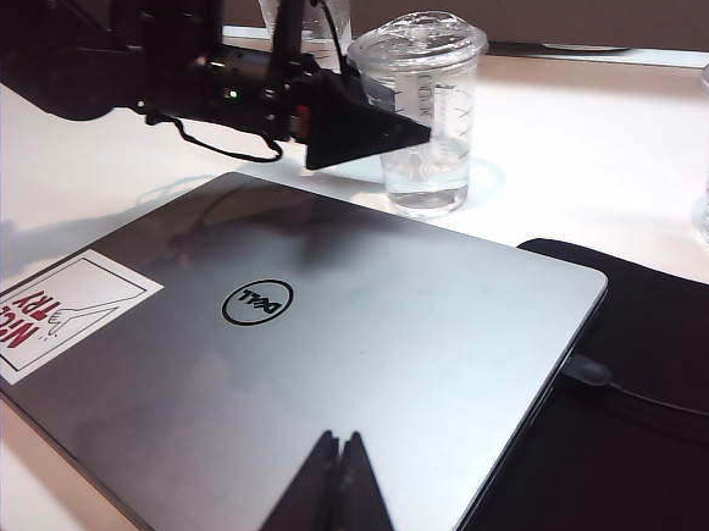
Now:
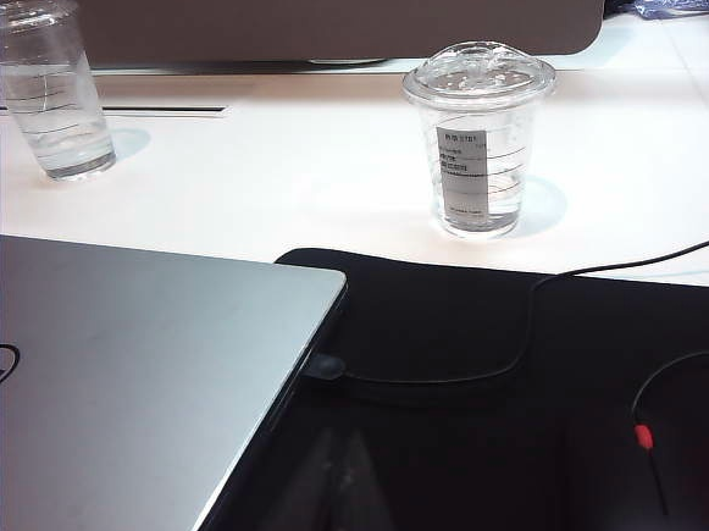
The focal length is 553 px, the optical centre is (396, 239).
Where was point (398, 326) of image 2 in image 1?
[663, 344]
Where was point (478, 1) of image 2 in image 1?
out of view
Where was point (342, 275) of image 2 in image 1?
[604, 277]
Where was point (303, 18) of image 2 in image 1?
[549, 0]
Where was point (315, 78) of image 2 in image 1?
[548, 63]
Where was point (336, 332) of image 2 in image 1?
[590, 335]
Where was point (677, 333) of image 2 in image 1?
out of view
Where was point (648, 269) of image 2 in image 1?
out of view
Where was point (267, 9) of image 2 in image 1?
out of view
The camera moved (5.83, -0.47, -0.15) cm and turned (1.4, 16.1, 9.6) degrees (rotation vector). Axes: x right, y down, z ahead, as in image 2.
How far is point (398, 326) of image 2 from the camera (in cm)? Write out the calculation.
In image 1: (663, 344)
Lens distortion: small
With the camera's turn undone = (663, 344) rotated by (-1.4, -16.1, -9.6) degrees = (505, 318)
Parallax in x = 505 − 398 = 107 px
Pixels from centre = 505 − 396 = 109 px
Depth = (focal length × move right − pixels from centre × move ahead) ÷ parallax = (553 × 5.83 − 109 × (-0.15)) ÷ 107 = (3223.99 − (-16.35)) ÷ 107 = 3240.34 ÷ 107 = 30.3 cm
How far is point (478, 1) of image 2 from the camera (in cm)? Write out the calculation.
In image 1: out of view, so can't triangulate
Depth ≈ 64.6 cm
